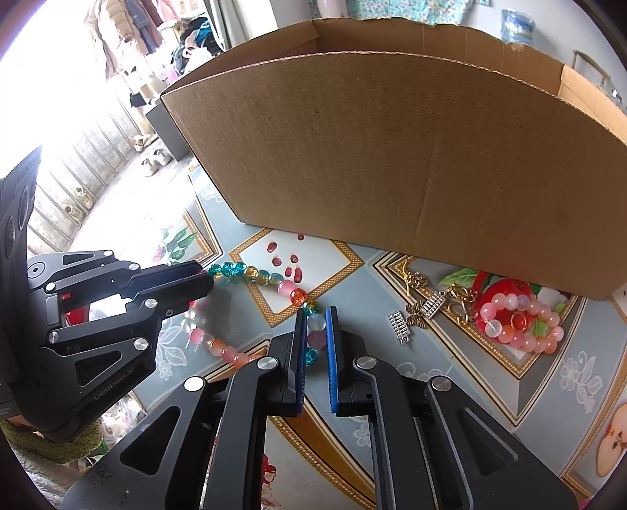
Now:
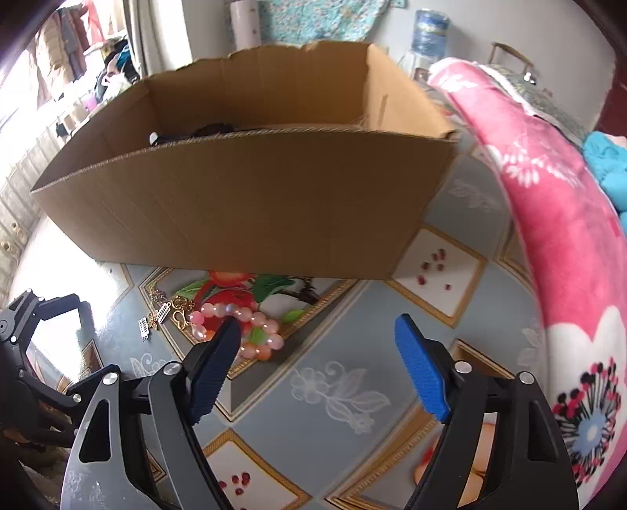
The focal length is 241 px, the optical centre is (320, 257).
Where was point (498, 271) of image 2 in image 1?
out of view
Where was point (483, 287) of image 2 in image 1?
out of view
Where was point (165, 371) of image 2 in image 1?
on the gripper
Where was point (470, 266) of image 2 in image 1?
out of view
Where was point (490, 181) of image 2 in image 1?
out of view
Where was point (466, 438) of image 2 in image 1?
on the gripper
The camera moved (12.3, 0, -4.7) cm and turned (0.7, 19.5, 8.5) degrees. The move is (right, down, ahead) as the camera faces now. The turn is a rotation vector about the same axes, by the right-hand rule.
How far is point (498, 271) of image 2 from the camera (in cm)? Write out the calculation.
Same point in image 1: out of view, so can't triangulate
Depth by eye ≈ 17.4 cm
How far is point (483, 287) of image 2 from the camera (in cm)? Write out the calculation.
Same point in image 1: out of view, so can't triangulate
Depth by eye ≈ 16.8 cm
